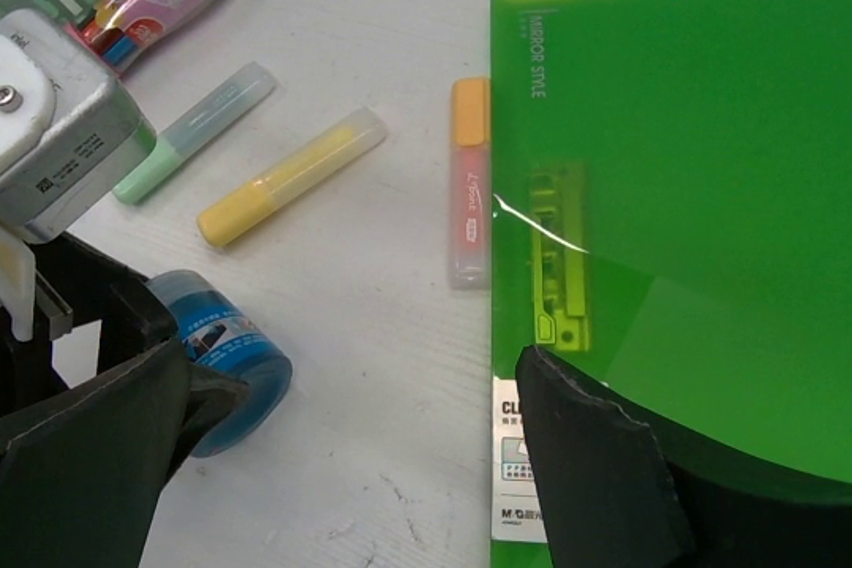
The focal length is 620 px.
how far away is the yellow highlighter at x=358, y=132 from the camera in this shot
Roughly is fine.
about 14 inches
gripper to the green folder: go left or go right?
right
How far in front of the end effector tip, along its axis, is the green folder? Roughly is fine.
about 7 inches
